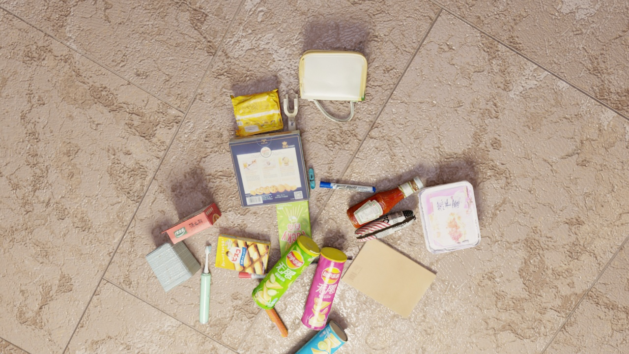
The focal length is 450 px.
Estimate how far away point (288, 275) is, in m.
1.135
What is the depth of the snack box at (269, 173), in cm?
114.9
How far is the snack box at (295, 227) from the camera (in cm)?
119.7
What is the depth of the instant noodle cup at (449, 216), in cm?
115.2
